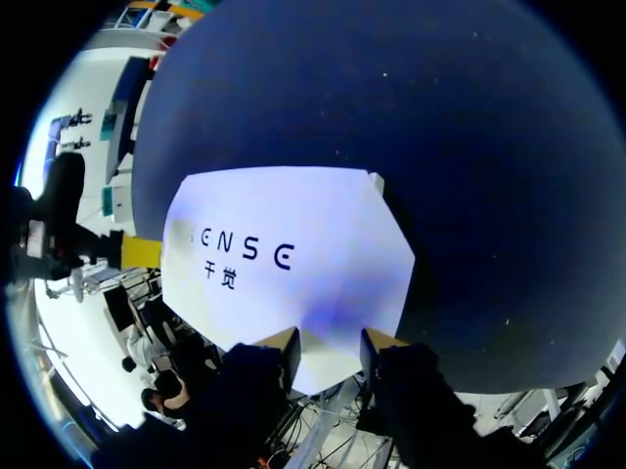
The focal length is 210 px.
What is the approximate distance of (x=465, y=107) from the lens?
9.8 cm

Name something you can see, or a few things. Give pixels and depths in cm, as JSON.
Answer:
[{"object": "lid", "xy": [292, 254], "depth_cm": 11.7}]

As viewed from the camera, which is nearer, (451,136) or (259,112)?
(451,136)

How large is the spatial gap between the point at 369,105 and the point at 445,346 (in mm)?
213

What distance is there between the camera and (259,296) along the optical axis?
0.405 feet

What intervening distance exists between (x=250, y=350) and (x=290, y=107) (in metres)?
0.191

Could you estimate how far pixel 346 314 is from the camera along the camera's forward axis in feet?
0.347

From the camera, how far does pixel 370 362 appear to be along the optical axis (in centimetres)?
8.5

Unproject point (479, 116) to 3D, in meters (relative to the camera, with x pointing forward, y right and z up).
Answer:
(0.095, 0.113, 0.100)

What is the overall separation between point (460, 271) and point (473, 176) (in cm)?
7.1

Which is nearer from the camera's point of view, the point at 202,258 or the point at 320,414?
the point at 202,258

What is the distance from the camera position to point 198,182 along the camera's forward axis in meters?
0.164

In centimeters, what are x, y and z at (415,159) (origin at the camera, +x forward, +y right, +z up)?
(12.7, 6.3, 6.5)

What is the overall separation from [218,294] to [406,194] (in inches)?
6.21

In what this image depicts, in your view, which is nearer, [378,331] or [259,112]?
[378,331]

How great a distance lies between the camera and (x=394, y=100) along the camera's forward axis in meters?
0.119

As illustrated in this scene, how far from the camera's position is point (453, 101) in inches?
3.95

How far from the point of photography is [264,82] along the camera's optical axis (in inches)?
6.13
